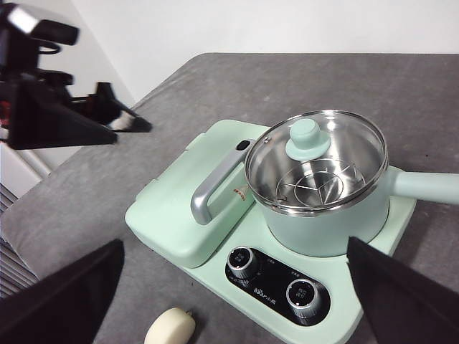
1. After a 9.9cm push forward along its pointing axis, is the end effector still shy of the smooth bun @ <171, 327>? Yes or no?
Yes.
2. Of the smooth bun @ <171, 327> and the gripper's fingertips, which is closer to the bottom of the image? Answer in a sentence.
The smooth bun @ <171, 327> is closer to the bottom edge than the gripper's fingertips.
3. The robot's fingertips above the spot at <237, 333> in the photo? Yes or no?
Yes.
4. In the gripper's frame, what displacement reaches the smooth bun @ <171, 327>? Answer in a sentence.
The fingertips will meet the smooth bun @ <171, 327> after a gripper-frame move of 7.8cm left, 24.6cm down and 19.2cm forward.
